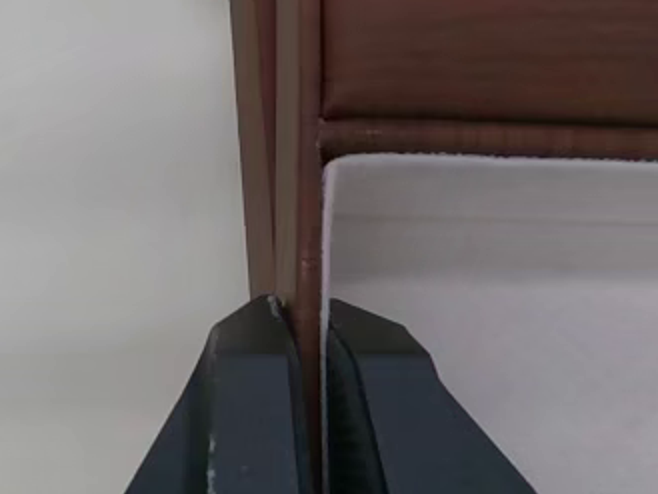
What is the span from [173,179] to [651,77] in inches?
4.16

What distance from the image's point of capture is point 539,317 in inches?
4.56

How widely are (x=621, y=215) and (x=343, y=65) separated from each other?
4.3 cm

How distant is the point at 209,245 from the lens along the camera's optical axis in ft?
0.557

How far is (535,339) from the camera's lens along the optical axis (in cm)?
11.7

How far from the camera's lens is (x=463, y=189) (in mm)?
98

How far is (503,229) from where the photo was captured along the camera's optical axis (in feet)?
0.345

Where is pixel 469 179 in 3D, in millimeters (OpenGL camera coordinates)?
(16, 8, -96)

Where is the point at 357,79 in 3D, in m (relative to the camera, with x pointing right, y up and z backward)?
(0.003, 0.019, -0.089)

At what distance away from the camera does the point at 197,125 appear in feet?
0.579

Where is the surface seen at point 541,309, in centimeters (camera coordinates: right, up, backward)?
(3.0, -0.9, -11.5)

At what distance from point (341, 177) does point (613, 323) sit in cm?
5.0

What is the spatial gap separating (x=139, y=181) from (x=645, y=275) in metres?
0.105

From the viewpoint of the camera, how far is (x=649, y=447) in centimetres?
11.8

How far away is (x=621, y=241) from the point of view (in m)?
0.108

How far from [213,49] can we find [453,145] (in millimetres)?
107

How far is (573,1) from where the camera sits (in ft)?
0.314
